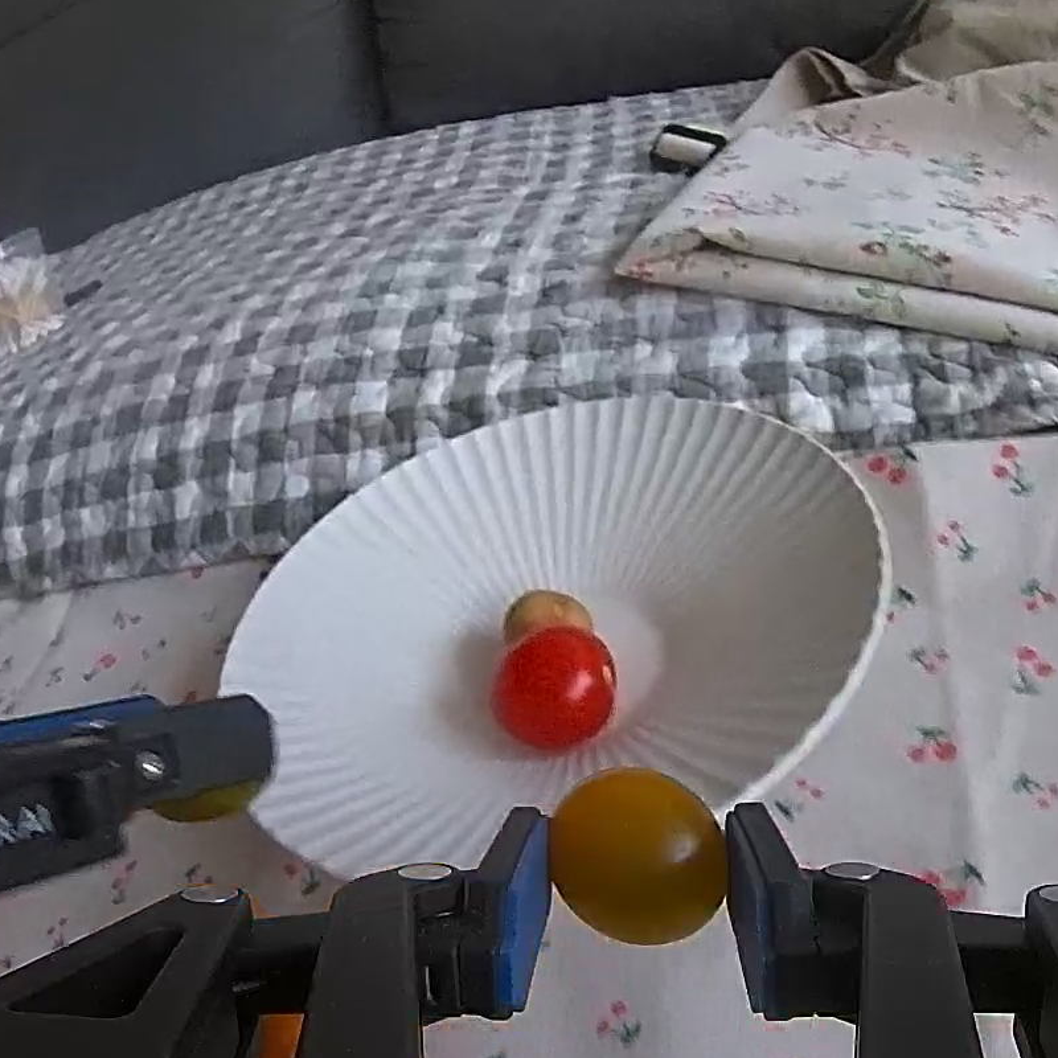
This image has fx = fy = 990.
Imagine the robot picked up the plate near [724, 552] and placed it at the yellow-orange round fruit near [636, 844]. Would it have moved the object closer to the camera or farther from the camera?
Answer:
Closer.
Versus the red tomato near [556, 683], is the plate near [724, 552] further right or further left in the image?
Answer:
Right.
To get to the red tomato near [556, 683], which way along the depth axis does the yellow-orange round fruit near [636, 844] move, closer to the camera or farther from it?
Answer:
Farther.
